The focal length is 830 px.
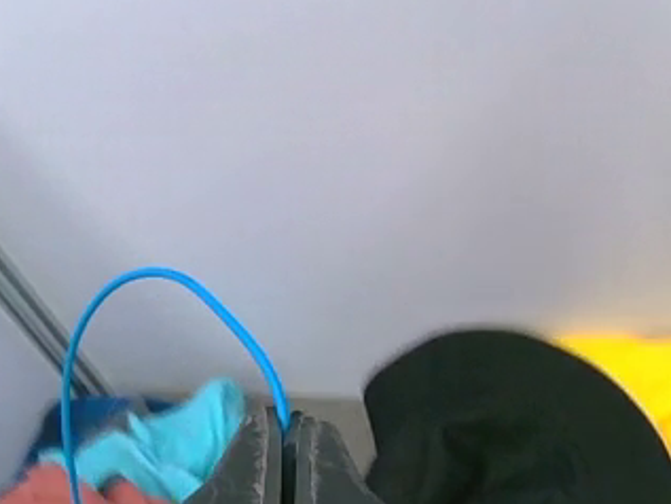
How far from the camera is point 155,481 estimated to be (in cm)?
69.3

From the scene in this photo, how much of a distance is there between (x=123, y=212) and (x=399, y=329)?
0.899ft

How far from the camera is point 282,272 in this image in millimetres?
749

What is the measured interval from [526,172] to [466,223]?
0.222 ft

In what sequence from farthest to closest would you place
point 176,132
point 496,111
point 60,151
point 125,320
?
point 125,320, point 60,151, point 176,132, point 496,111

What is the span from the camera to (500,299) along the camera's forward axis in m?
0.684

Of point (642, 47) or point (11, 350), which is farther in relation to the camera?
point (11, 350)

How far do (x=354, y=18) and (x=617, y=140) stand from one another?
0.189 meters

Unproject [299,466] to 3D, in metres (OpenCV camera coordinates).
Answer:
(-0.005, 0.029, 0.111)

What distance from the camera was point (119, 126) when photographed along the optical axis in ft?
2.267

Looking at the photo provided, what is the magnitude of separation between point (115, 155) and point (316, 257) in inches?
7.60

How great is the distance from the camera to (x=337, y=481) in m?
0.105

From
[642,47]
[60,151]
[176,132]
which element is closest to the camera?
[642,47]

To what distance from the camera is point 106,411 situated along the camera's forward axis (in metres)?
0.907

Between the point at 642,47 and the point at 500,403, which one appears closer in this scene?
the point at 642,47

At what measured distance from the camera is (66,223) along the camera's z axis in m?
0.803

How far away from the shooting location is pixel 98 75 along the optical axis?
0.662 meters

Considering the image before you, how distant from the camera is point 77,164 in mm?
741

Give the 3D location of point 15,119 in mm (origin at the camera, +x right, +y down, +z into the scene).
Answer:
(-278, -114, 726)

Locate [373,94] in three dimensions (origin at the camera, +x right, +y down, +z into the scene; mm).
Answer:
(26, -108, 592)

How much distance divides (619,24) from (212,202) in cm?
35.6

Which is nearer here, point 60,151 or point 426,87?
point 426,87

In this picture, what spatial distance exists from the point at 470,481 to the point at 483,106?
0.941ft
